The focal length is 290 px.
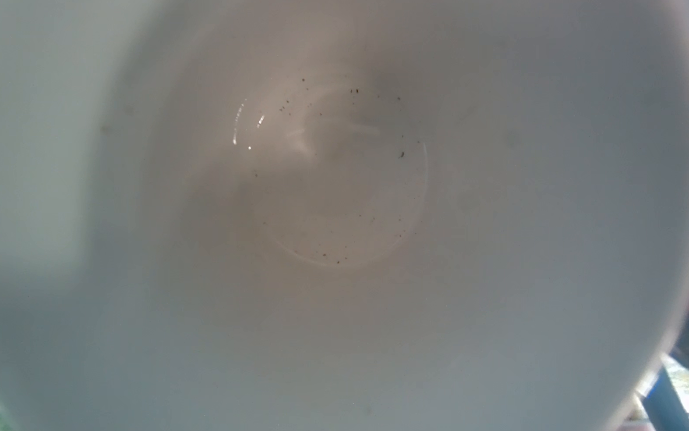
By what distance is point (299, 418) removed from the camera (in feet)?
0.228

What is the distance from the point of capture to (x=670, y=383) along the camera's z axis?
10.4cm

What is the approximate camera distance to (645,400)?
4.11 inches

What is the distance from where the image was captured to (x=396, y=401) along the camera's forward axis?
7.4 centimetres
